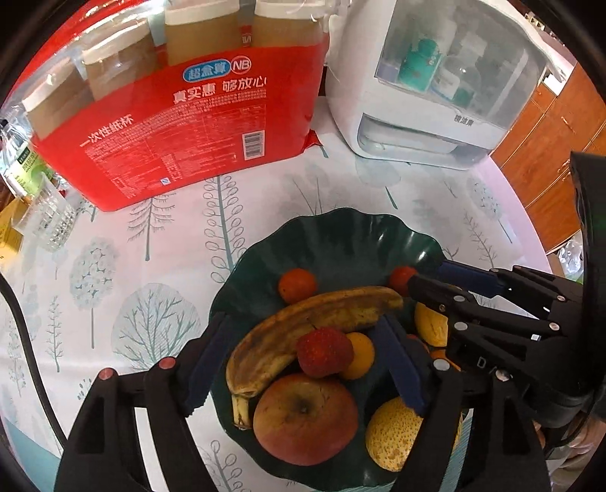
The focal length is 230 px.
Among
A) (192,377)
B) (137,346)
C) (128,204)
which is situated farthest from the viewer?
(128,204)

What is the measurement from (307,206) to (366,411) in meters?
0.20

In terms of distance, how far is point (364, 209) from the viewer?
0.23 meters

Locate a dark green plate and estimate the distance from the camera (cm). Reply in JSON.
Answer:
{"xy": [341, 227], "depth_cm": 19.7}

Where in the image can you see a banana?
(311, 326)

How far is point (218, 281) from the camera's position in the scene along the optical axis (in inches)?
7.49

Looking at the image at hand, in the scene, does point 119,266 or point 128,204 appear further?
point 128,204

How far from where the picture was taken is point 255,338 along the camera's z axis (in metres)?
0.14

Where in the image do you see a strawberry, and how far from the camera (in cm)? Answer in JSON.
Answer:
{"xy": [324, 352], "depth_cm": 11.9}

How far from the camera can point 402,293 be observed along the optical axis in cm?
18.0

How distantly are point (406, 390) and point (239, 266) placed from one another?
0.14 meters

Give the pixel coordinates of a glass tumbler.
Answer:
(49, 220)

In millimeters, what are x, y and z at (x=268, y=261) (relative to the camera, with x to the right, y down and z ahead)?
(-25, 4, 177)

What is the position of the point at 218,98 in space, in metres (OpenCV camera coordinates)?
(-0.064, -0.121, 0.141)

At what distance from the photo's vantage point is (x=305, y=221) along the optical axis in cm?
19.0

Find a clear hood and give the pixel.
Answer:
(467, 53)

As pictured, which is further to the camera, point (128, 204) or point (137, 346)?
point (128, 204)

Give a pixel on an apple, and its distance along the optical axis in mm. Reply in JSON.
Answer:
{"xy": [305, 418], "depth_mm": 104}

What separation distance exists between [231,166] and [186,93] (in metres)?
0.11

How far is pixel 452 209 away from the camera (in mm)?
250

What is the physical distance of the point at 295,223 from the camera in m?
0.19

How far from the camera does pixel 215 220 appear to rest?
214 mm

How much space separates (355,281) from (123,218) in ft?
0.84
